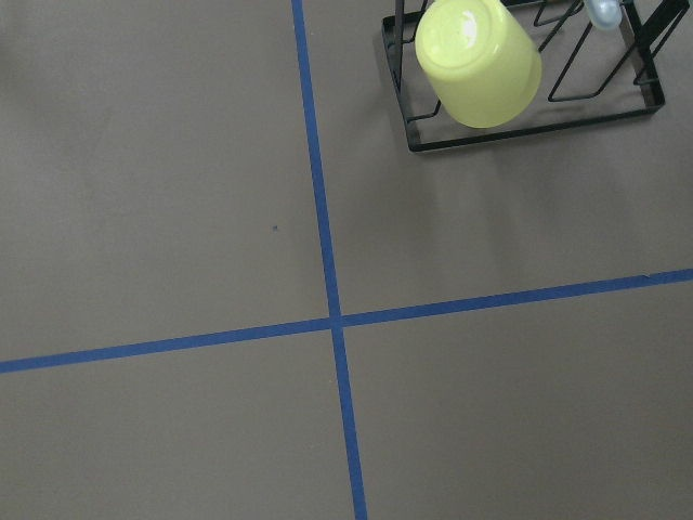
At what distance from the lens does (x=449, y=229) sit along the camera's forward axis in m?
0.447

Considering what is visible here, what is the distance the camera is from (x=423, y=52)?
1.024 ft

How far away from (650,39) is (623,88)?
4.3 centimetres

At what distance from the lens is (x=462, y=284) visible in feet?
1.438

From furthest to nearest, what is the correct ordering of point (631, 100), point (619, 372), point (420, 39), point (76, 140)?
point (76, 140) > point (631, 100) > point (619, 372) > point (420, 39)

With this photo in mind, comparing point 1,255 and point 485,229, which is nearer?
point 485,229

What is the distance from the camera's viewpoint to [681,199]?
17.17 inches

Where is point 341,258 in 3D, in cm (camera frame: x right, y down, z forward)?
(-0.4, -0.3, 45.0)

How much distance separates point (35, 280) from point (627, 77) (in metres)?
0.576

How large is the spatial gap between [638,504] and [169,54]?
0.579m

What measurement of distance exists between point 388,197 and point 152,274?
227mm

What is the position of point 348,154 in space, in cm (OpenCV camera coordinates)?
(0.1, -9.9, 46.4)

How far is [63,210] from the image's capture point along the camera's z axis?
1.565ft

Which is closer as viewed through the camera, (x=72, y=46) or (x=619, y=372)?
(x=619, y=372)

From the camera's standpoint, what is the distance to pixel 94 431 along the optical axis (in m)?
0.442

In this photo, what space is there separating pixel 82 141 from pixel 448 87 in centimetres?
36.2

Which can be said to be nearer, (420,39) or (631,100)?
(420,39)

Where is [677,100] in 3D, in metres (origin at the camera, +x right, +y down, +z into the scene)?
(0.298, -0.146, 0.450)

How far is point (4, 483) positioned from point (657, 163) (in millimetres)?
642

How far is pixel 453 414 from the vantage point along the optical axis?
422 mm

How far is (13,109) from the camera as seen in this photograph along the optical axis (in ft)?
1.633

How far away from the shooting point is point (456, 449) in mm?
418

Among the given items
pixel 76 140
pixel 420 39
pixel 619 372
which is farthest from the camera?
pixel 76 140
